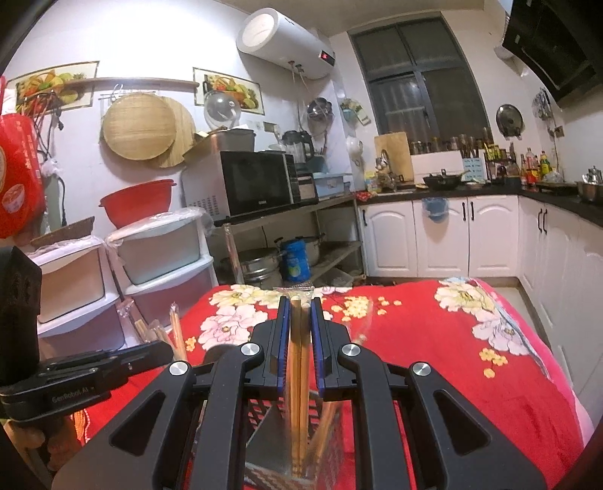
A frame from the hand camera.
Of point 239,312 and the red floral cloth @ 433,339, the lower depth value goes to the red floral cloth @ 433,339.
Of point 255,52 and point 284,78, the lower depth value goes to point 255,52.
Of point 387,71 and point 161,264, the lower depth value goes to point 161,264.
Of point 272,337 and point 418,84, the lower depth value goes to point 272,337.
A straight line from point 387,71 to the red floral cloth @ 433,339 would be 257.0 cm long.
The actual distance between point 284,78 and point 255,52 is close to 47.0 cm.
